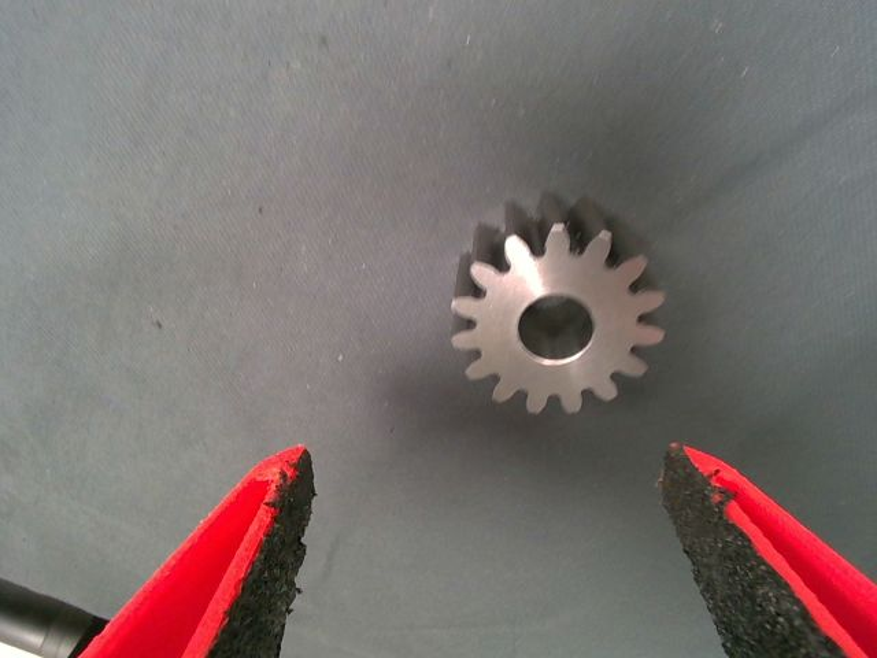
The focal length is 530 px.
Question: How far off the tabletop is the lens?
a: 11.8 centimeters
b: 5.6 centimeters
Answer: a

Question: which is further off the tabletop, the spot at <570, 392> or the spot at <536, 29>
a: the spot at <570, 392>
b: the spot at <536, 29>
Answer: a

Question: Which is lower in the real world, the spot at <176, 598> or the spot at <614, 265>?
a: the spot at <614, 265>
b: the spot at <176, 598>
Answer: a

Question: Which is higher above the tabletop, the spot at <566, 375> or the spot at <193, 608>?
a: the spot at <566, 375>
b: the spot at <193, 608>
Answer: b

